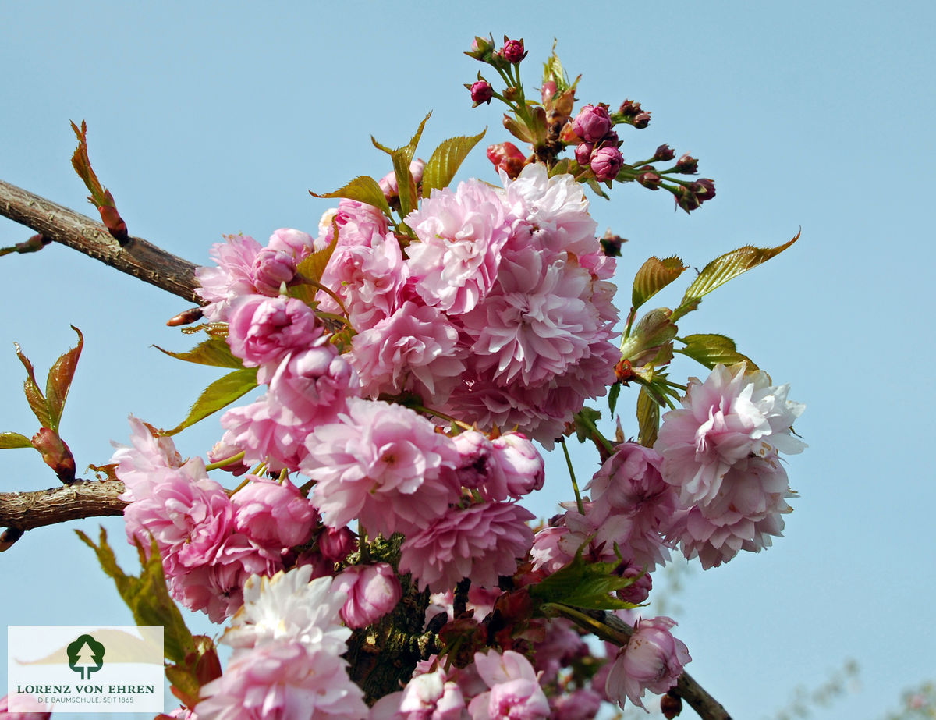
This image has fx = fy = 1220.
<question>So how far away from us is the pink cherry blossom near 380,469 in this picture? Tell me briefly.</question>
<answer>The camera is 360 mm from the pink cherry blossom near 380,469.</answer>
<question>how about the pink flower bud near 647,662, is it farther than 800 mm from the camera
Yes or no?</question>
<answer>no</answer>
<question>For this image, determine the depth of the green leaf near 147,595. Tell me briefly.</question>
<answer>I'd estimate 360 mm.</answer>
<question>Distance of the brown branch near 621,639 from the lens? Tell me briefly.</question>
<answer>That's 439 mm.</answer>
